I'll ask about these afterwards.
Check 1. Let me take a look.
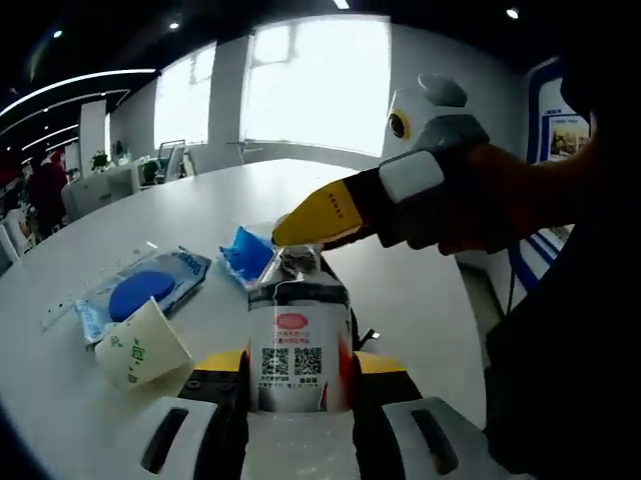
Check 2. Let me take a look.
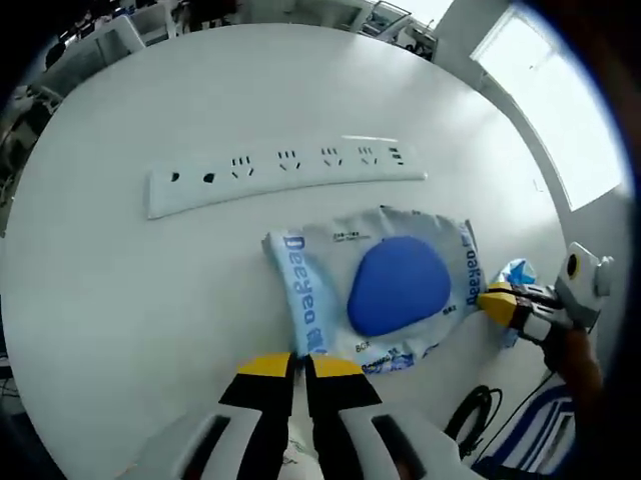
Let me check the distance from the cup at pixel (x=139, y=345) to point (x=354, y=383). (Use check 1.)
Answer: 177 mm
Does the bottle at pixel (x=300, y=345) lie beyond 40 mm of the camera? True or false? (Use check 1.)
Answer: true
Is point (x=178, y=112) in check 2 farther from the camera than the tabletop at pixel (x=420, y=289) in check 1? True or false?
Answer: false
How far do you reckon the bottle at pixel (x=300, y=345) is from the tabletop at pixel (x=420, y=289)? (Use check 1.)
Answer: 302 mm
